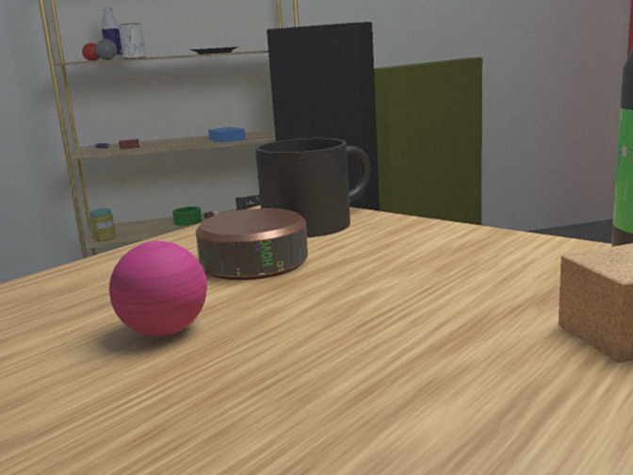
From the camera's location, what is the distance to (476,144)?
2825 mm

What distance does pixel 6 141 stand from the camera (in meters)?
2.54

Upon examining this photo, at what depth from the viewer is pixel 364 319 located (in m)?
0.41

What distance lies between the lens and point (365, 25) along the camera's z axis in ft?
6.27

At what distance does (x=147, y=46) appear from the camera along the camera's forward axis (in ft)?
8.43

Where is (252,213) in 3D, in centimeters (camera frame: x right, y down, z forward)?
(-5.1, -1.9, 54.1)

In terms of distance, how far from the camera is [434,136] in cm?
256.4

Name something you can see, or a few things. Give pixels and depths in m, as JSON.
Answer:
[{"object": "can", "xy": [251, 243], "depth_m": 0.480}, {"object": "ball", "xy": [157, 288], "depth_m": 0.376}, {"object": "mug", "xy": [311, 181], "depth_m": 0.575}]

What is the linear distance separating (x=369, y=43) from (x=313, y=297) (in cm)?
161.1

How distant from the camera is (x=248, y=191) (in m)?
2.81

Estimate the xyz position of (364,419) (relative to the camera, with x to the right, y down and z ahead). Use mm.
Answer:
(22, 82, 302)

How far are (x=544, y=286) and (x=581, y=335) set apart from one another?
3.33 inches

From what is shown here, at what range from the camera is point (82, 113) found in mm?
2577

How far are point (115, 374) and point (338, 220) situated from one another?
281 mm
